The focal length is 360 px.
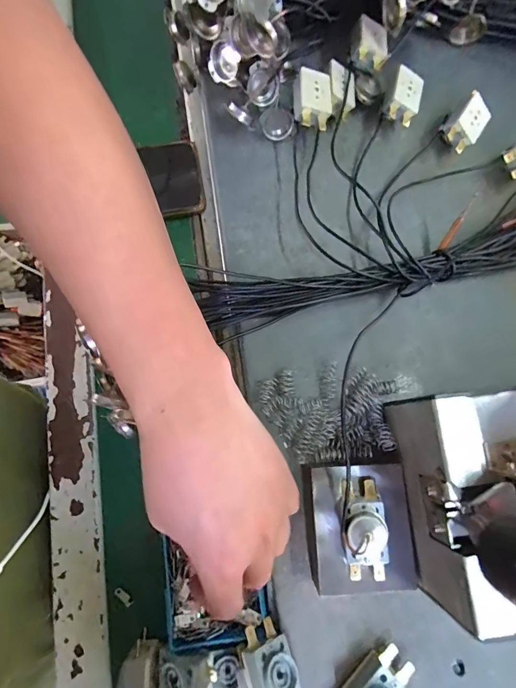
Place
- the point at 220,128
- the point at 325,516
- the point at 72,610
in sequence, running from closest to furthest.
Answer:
the point at 325,516
the point at 72,610
the point at 220,128

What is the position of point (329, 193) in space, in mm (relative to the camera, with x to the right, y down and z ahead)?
(64, -136, 327)

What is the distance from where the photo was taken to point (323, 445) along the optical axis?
27.4cm

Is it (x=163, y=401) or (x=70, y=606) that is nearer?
(x=163, y=401)

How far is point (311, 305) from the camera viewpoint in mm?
295

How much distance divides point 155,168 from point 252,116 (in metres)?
0.108

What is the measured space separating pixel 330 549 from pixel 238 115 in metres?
0.352

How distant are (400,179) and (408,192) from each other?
1.7 cm

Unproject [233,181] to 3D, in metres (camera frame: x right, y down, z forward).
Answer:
(-0.022, -0.146, 0.324)

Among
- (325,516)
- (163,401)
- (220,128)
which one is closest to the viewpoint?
(163,401)

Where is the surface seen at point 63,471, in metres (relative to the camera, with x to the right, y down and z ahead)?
(-0.159, 0.105, 0.297)

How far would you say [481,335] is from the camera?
322mm

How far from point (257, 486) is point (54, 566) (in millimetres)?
209

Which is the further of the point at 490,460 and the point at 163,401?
the point at 490,460

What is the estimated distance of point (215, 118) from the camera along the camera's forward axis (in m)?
0.337

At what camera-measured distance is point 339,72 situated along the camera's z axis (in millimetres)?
326

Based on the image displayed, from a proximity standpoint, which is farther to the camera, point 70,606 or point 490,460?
point 70,606

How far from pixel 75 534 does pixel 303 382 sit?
219 mm

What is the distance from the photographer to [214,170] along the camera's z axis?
1.117 ft

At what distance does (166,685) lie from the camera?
0.251m

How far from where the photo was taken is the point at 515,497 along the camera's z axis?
0.593ft

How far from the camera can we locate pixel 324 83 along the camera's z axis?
1.009 ft

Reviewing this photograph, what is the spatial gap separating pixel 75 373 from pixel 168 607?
0.194 m
